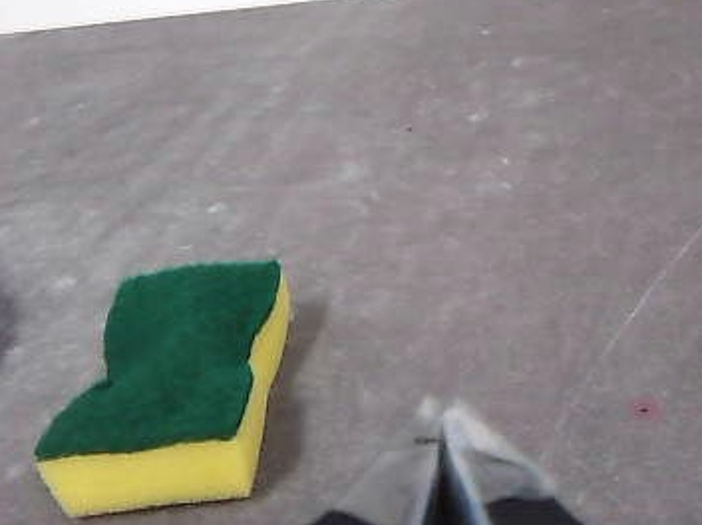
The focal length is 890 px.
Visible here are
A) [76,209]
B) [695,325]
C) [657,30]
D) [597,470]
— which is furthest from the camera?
[657,30]

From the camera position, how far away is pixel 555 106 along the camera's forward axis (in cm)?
51.8

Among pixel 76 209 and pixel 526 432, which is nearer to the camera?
pixel 526 432

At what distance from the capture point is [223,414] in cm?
29.8

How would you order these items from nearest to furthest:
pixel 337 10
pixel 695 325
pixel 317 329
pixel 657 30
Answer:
pixel 695 325
pixel 317 329
pixel 657 30
pixel 337 10

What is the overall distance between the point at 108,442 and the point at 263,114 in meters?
0.338

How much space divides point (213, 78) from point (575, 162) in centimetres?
32.0

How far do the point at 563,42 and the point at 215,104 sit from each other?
0.242 metres

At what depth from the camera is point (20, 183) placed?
0.575 meters

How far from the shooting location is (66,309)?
0.436 meters

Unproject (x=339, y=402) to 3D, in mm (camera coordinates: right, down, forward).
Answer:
(-4, 53, 338)

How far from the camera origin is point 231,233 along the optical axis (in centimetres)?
46.7

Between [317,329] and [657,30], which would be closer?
[317,329]

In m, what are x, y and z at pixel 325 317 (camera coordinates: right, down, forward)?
(-0.011, 0.023, 0.387)

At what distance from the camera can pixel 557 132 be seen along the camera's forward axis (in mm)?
489

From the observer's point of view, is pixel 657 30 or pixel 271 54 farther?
pixel 271 54

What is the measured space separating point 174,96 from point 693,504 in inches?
19.47

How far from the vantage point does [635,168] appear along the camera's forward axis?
43.7 cm

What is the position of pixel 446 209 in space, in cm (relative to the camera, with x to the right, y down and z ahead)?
(4.7, -2.6, 44.1)

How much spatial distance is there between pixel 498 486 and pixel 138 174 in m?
0.481

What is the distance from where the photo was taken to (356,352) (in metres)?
0.360

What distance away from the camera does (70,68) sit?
0.761 metres

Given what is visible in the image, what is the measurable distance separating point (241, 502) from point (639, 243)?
200 mm
